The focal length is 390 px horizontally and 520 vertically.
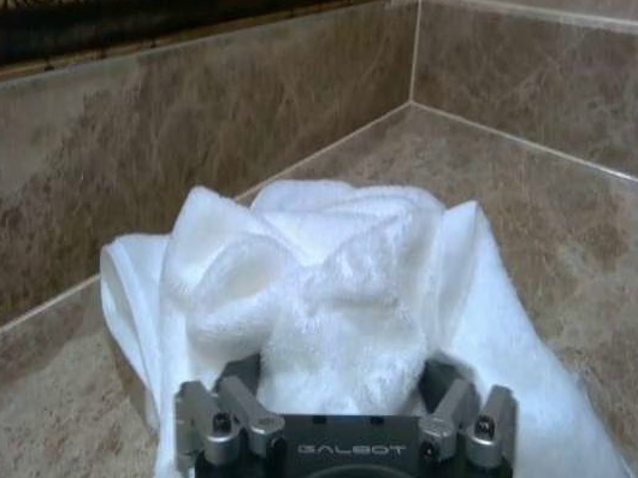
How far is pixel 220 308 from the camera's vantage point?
0.612ft

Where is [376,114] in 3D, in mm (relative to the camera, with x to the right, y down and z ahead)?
(79, -129, 539)

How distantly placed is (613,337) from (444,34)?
1.215 feet

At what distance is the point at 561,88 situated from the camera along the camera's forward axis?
0.461 meters

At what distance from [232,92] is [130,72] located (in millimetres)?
92

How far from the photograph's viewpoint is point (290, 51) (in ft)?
1.293

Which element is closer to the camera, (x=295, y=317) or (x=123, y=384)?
(x=295, y=317)

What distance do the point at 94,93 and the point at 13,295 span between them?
0.118 metres

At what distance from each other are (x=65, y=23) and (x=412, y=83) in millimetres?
460

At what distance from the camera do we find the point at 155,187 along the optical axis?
0.322m

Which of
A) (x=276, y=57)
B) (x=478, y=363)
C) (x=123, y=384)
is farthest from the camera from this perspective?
(x=276, y=57)

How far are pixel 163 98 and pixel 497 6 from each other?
1.356ft

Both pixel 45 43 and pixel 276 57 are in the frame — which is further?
pixel 276 57

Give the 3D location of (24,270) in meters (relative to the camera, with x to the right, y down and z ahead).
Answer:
(-0.203, 0.016, 0.266)

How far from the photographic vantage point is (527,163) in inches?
18.42

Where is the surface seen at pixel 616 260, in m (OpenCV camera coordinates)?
(0.264, 0.014, 0.343)

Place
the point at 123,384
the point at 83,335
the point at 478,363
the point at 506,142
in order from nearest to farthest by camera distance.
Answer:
the point at 478,363, the point at 123,384, the point at 83,335, the point at 506,142

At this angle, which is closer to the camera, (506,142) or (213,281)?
(213,281)

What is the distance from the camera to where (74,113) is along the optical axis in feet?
0.866

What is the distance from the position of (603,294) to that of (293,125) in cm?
30.7

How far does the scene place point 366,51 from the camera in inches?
19.15

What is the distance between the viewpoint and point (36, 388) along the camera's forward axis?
0.778 ft

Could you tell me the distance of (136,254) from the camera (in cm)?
22.7
